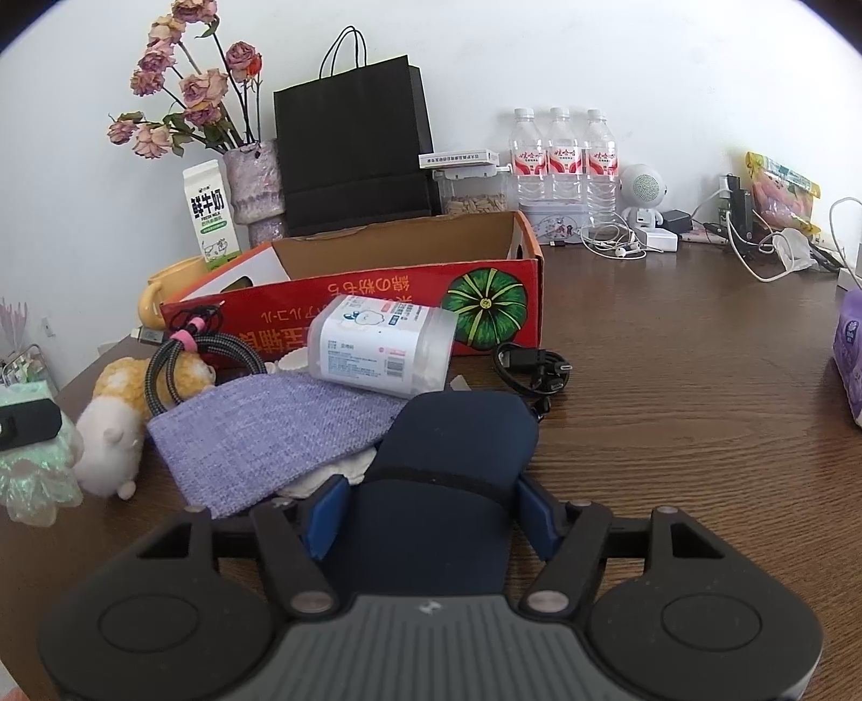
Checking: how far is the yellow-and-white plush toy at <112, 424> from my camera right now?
Approximately 18.9 cm.
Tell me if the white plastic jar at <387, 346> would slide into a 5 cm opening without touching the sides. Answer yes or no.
no
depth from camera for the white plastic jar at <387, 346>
About 21.7 cm from the camera.
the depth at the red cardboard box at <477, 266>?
I'd estimate 24.7 cm.
